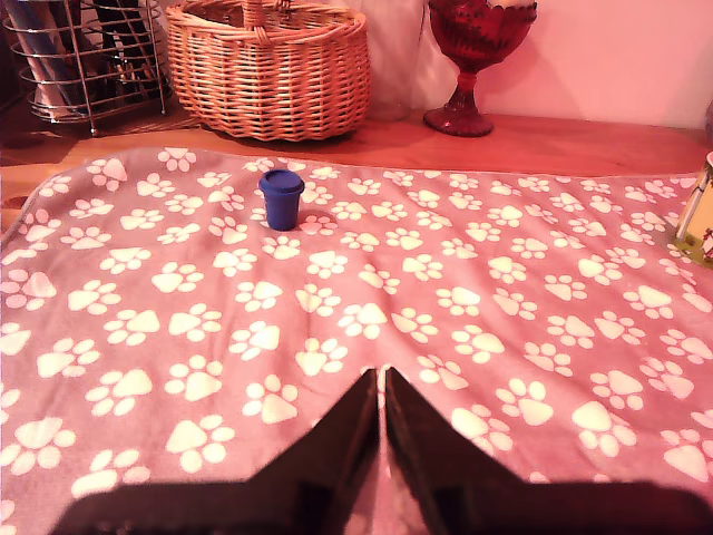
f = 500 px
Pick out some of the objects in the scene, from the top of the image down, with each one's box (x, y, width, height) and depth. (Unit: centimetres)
1. wicker basket: [167, 0, 204, 140], 50.0 cm
2. metal wire basket: [3, 0, 169, 136], 52.7 cm
3. red glass goblet: [423, 0, 114, 137], 58.2 cm
4. paw print cloth: [0, 147, 713, 388], 30.4 cm

